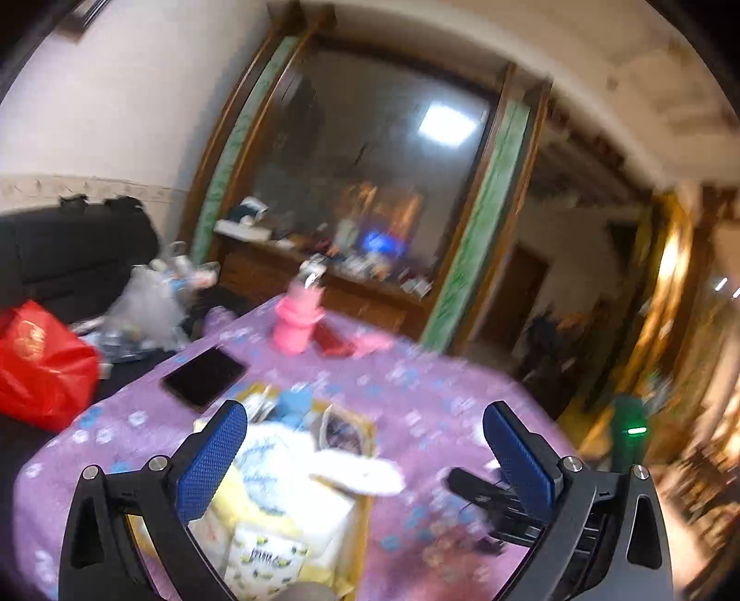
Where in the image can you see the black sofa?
(69, 249)

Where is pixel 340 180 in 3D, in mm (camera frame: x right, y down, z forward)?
(-138, -766, 1442)

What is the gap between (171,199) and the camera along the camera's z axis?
4.439 ft

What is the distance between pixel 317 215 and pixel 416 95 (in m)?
0.942

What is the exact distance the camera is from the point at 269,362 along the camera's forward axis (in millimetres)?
498

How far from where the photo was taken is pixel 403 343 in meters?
0.867

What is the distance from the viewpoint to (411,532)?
9.73 inches

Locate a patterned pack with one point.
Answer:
(268, 559)

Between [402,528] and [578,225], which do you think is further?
[578,225]

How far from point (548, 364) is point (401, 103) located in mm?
3187

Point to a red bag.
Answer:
(36,364)

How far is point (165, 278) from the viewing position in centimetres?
95.6

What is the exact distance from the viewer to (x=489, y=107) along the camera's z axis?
1243 millimetres

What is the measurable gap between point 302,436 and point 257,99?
1835 millimetres

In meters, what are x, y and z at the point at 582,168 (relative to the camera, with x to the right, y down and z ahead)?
(2.506, -1.735, 2.203)

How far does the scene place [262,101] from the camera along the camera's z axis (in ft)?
3.767

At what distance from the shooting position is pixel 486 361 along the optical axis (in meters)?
3.930

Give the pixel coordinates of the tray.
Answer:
(365, 427)

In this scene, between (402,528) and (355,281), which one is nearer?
(402,528)

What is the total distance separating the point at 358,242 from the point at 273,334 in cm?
106.0

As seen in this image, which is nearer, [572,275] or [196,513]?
[196,513]

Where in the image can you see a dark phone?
(203, 375)
